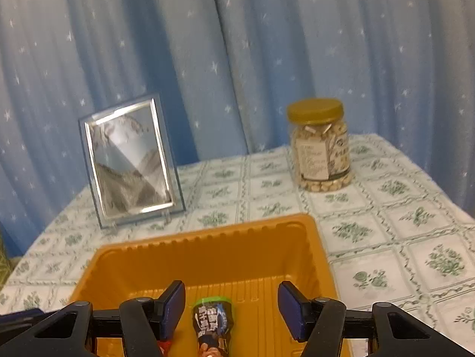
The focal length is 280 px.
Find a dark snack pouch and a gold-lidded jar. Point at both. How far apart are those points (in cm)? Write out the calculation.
Dark snack pouch: at (212, 313), depth ≈ 27.3 cm
Gold-lidded jar: at (318, 127), depth ≈ 39.9 cm
Offset across the image ≈ 27.9 cm
Depth offset = 39.9 - 27.3 = 12.6 cm
Straight-line distance = sqrt(offset across the image^2 + depth offset^2) = sqrt(27.9^2 + 12.6^2) = 30.6 cm
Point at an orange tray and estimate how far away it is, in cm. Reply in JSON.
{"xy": [239, 262], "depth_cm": 31.9}
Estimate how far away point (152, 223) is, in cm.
49.3
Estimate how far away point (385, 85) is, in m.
0.63
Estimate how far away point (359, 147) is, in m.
0.56
